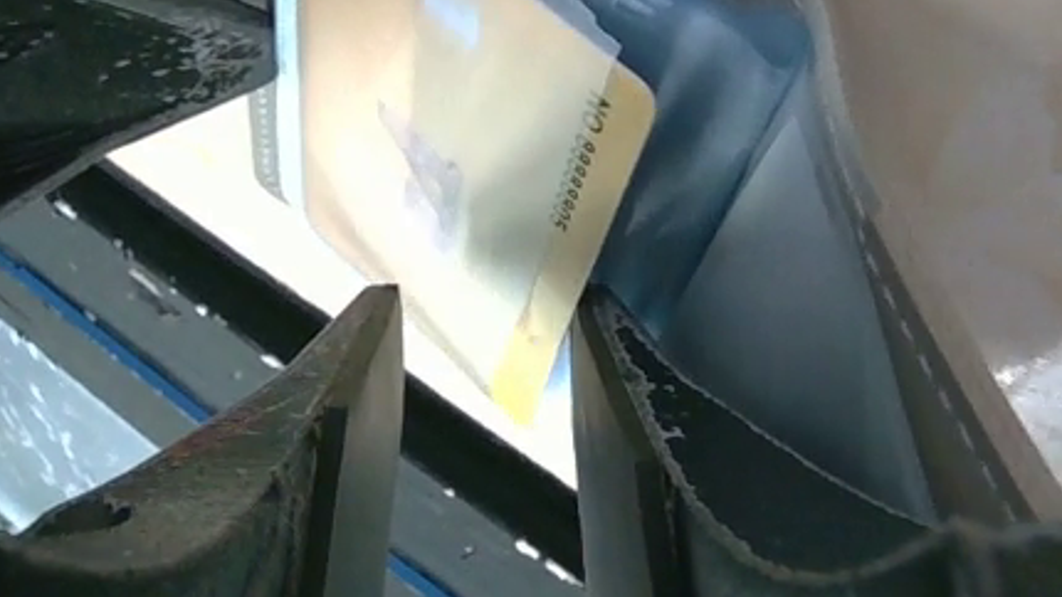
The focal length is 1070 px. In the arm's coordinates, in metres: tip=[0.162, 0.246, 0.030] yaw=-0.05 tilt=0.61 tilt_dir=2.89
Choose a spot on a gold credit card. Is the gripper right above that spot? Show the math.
Gold credit card: pixel (472, 112)
Where the gripper would land: (499, 288)
Offset right in the picture ≈ -0.005 m
Offset up in the picture ≈ 0.029 m
Picture right, in the arm's axes = (cos(yaw), sin(yaw)) = (cos(-0.05), sin(-0.05)) = (0.999, -0.050)
Picture up, in the arm's axes = (-sin(yaw), cos(yaw)) = (0.050, 0.999)
Move = offset right × picture right + offset up × picture up = -0.005 × (0.999, -0.050) + 0.029 × (0.050, 0.999) = (-0.004, 0.029) m
New position = tip + move = (0.162, 0.246) + (-0.004, 0.029) = (0.158, 0.275) m
Length of the move = √((-0.004)² + 0.029²) = 0.029 m
Lined up (within 0.02 m)? 0.029 ≥ 0.02, so no
